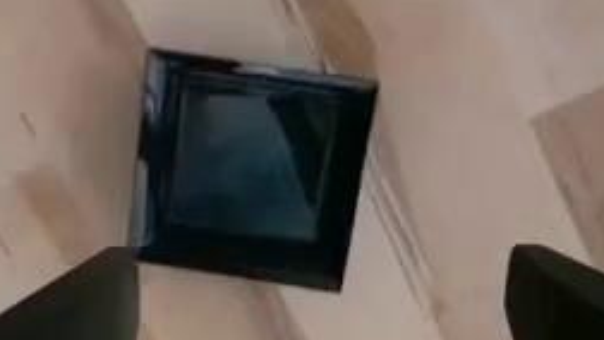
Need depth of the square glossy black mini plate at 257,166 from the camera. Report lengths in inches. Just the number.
8.6
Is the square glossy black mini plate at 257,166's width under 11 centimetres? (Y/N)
Y
